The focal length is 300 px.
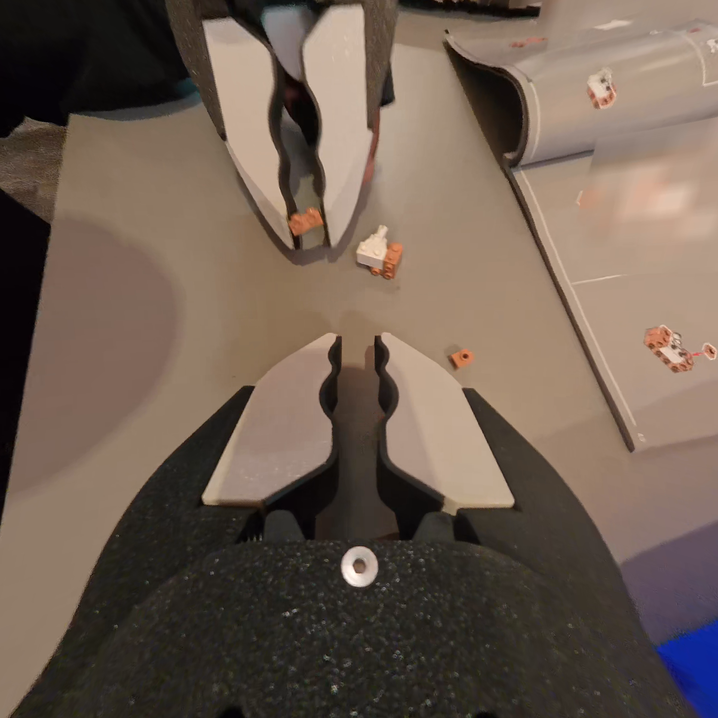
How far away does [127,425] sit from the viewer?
0.167 metres

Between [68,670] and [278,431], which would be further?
[278,431]

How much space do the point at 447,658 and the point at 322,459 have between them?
0.041m

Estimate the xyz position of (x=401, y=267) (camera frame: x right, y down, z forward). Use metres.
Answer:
(0.027, -0.057, 0.189)

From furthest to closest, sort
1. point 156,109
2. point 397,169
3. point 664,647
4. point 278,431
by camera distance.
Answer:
1. point 156,109
2. point 397,169
3. point 664,647
4. point 278,431

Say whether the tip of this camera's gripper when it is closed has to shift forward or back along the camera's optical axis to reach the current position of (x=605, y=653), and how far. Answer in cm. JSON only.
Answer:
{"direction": "back", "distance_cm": 10.3}

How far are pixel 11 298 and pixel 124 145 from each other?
0.447 ft

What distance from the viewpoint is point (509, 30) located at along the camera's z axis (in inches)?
9.42

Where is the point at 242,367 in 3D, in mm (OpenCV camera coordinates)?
(-68, 5, 175)

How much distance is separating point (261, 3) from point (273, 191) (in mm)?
71

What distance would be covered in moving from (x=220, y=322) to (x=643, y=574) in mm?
250

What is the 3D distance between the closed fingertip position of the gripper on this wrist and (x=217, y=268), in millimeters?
115

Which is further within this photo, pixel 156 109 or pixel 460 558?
pixel 156 109

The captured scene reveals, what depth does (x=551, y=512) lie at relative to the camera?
6.2 cm

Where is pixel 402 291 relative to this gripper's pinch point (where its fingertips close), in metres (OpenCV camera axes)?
(0.027, -0.032, 0.040)

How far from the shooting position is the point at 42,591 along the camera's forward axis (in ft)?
0.476

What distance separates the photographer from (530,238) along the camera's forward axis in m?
0.191

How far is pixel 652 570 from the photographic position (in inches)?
5.41

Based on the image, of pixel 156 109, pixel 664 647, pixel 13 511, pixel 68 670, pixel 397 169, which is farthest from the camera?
pixel 156 109

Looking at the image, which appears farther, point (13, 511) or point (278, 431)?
point (13, 511)

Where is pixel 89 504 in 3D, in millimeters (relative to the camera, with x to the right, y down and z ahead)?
(-140, 75, 156)

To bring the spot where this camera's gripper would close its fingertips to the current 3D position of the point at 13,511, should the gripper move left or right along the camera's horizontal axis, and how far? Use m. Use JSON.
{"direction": "left", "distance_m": 0.179}

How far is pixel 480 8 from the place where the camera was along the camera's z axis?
0.833ft

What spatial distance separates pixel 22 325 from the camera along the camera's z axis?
0.622ft

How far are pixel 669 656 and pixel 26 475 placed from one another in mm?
312

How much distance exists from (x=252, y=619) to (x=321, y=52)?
188mm

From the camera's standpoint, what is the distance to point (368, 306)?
7.19 inches
